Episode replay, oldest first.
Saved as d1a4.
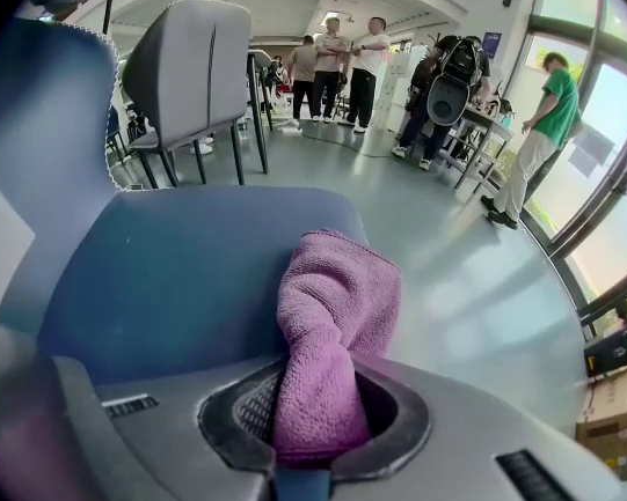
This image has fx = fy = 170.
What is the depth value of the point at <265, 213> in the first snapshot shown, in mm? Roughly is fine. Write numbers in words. one hundred ninety-three millimetres
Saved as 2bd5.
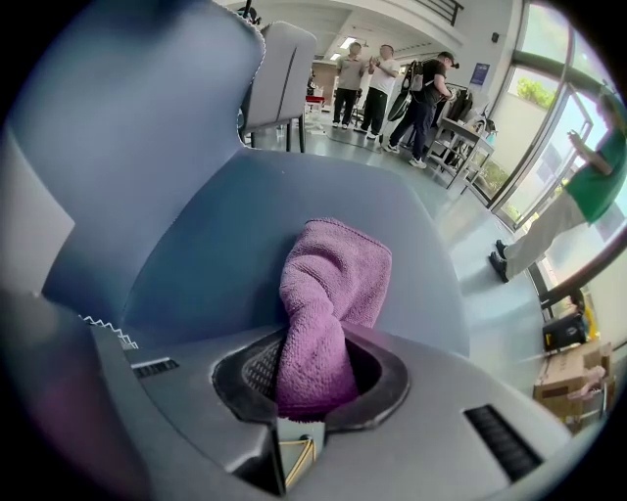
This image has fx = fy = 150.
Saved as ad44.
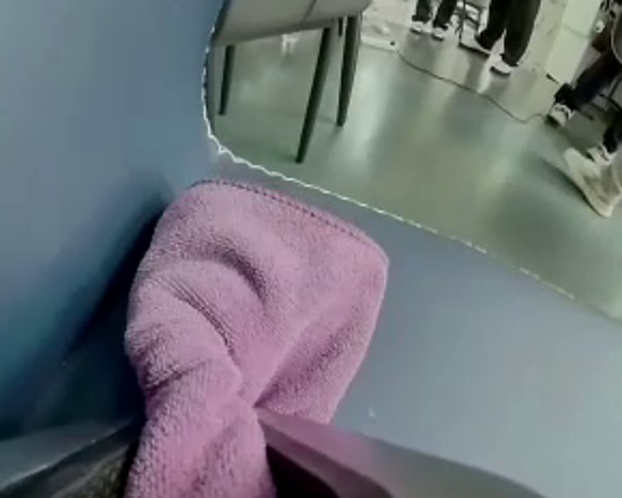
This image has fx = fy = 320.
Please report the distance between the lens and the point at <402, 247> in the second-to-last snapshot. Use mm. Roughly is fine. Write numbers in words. one hundred sixty-seven millimetres
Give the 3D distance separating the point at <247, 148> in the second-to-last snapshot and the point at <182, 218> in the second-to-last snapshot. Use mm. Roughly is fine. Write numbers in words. two hundred seven millimetres
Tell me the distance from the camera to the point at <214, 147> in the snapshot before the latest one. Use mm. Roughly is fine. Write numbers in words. one hundred eighty millimetres
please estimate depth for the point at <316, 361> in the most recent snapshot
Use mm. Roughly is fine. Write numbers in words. one hundred six millimetres
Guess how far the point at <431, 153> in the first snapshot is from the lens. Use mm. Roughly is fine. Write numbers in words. one thousand four hundred ninety-five millimetres
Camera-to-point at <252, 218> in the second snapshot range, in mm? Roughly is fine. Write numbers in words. one hundred fifty-seven millimetres
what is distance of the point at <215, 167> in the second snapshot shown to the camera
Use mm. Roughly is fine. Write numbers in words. one hundred ninety-five millimetres
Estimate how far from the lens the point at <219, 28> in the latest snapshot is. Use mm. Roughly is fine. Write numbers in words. three hundred seventy-one millimetres
